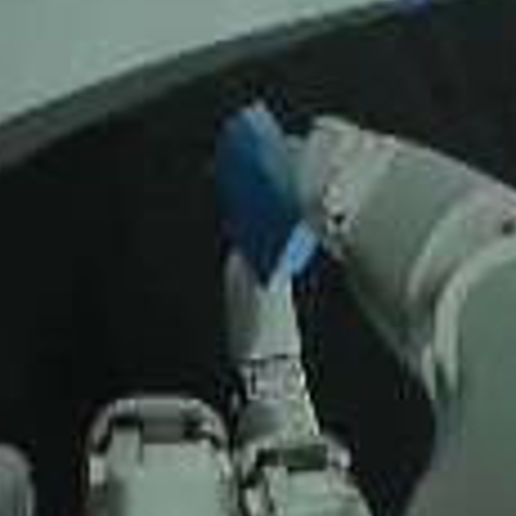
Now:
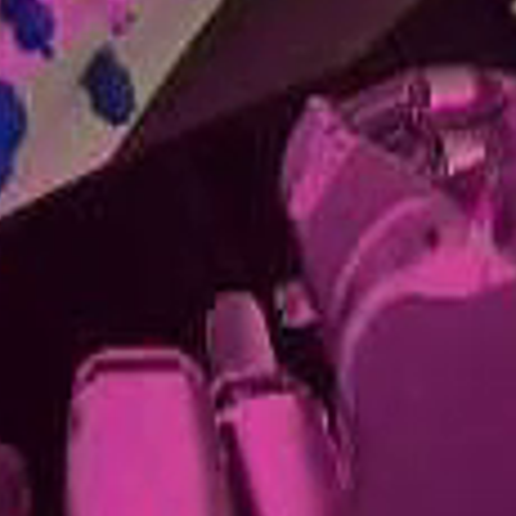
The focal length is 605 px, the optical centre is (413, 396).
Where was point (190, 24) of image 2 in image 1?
out of view
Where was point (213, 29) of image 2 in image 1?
out of view
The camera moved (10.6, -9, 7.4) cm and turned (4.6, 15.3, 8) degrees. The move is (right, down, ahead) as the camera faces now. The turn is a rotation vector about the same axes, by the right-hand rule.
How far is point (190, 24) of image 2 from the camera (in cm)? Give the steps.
Match in image 1: out of view, so can't triangulate
Depth by eye ≈ 28.1 cm
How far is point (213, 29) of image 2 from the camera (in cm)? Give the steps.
Match in image 1: out of view, so can't triangulate
Depth by eye ≈ 31.0 cm
